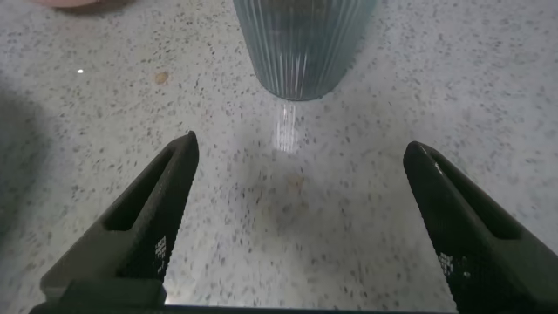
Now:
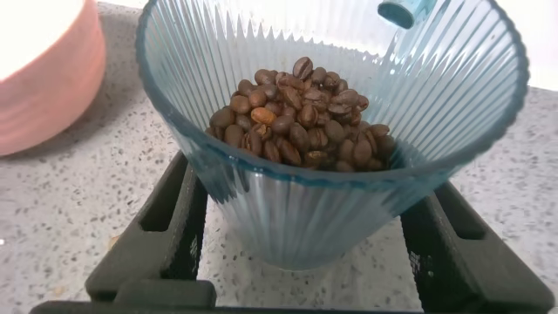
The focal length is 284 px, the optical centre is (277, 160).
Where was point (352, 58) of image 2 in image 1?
out of view
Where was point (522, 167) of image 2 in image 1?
[486, 49]
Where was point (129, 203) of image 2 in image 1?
[167, 51]
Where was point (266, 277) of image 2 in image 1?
[263, 107]
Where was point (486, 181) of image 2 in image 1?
[450, 58]
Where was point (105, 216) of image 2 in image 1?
[150, 59]
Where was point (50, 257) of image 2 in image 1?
[115, 83]
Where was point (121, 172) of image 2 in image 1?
[160, 29]
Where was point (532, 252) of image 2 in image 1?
[466, 110]
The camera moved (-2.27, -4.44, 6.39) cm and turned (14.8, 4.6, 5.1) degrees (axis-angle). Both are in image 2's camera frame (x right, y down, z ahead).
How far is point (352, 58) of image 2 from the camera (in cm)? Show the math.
Match in image 1: out of view, so can't triangulate
Depth by eye ~ 13.3 cm
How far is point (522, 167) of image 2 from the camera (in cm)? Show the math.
Match in image 1: (486, 49)
Lens distortion: small
With the camera's turn undone = (486, 49) rotated by (-14.8, -4.6, -5.1) degrees = (434, 116)
Parallax in x = 434 - 522 = -88 px
Pixels from centre = 434 - 277 = 157 px
Depth = (focal length * move right - pixels from centre * move ahead) / parallax = (284 * (-2.27) - 157 * 6.39) / (-88) = (-644.68 - 1003.23) / (-88) = -1647.91 / (-88) = 18.7 cm
